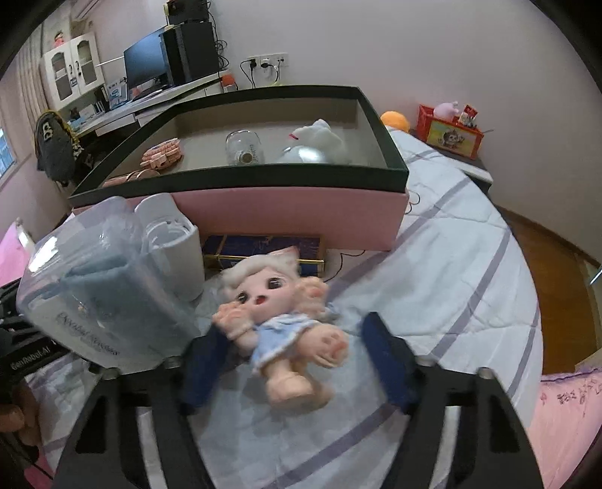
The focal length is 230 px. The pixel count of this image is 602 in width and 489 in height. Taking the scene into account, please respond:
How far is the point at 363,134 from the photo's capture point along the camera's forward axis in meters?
0.210

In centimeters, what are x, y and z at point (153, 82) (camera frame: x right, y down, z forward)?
(-103.8, -126.9, 106.7)

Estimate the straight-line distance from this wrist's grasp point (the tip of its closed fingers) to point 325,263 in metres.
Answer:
0.038

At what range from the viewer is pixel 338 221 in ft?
0.423

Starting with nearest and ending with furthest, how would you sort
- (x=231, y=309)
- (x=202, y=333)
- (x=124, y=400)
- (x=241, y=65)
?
(x=124, y=400), (x=231, y=309), (x=202, y=333), (x=241, y=65)

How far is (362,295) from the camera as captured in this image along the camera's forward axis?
0.125m

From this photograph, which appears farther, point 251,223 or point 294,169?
point 251,223

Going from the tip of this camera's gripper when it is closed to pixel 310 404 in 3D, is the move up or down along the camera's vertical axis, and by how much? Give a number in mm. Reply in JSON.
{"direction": "down", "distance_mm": 31}

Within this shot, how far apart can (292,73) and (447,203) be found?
1286 mm

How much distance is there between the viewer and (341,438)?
8.0 cm

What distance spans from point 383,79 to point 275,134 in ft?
3.624

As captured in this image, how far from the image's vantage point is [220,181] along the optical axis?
117 millimetres

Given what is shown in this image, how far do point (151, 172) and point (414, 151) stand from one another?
273 mm

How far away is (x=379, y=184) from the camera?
0.353 ft

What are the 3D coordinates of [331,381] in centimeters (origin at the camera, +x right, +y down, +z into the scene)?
(1.6, 5.8, 9.8)

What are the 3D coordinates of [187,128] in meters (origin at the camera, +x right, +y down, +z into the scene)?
(-0.171, -0.203, 0.295)

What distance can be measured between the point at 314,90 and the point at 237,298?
0.288m

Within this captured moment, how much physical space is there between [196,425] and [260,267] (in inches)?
3.46

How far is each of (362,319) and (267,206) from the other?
80 millimetres

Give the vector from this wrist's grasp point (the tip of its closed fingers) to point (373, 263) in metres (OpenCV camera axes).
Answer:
(0.046, -0.033, 0.009)

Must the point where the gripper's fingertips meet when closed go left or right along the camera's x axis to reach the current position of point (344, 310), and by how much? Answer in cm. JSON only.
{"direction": "right", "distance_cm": 2.4}

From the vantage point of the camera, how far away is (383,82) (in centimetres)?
89.0

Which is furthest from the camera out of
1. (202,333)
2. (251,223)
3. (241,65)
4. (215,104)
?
(241,65)

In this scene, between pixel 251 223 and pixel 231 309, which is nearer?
pixel 231 309

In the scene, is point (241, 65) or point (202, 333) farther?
point (241, 65)

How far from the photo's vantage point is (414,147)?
0.761ft

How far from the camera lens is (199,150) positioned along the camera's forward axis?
0.831 feet
